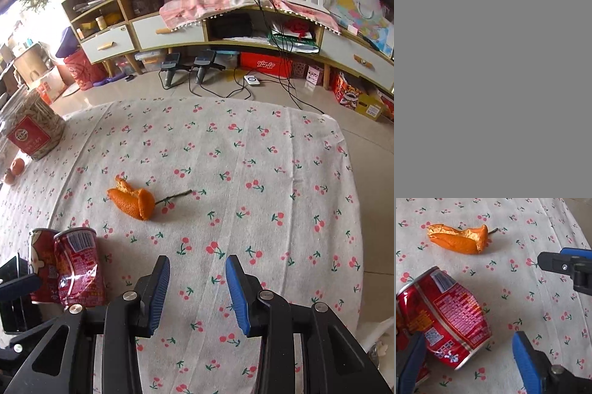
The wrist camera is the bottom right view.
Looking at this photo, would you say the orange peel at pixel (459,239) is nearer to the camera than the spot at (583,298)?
Yes
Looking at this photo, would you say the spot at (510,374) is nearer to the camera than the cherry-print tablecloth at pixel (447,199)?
Yes
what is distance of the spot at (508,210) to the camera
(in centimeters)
About 25.0cm
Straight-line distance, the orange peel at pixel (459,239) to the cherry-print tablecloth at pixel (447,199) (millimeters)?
About 85mm
